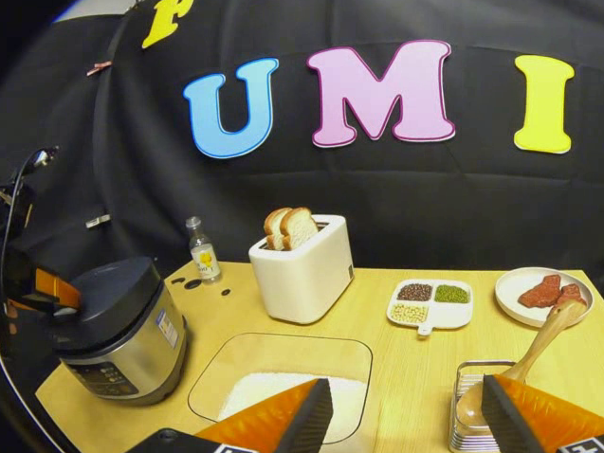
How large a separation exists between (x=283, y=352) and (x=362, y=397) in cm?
12.5

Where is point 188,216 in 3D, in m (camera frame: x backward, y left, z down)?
(-0.967, 0.385, -0.042)

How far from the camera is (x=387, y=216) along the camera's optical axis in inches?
29.58

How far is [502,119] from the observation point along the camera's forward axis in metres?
0.575

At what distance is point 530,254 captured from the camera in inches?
25.44

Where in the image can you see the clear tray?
(277, 355)

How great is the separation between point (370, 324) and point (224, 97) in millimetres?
770

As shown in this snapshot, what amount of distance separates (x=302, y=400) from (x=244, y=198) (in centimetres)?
79.5

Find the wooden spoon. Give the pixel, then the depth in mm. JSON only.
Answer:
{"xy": [524, 365], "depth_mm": 192}

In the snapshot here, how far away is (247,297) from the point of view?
0.702 m

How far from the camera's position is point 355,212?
77.7cm

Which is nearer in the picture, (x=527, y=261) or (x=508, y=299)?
(x=508, y=299)

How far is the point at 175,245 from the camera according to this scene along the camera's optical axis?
3.424 ft

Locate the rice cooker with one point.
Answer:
(122, 332)

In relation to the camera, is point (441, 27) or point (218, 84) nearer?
point (441, 27)

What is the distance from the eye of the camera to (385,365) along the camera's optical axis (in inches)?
15.54

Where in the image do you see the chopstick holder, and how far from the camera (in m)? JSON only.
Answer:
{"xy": [473, 431], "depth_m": 0.190}

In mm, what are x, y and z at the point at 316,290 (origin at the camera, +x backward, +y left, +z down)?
(-538, -23, 129)

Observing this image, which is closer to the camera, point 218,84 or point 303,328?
point 303,328

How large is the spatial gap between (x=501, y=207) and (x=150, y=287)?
0.783m

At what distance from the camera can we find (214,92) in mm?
797
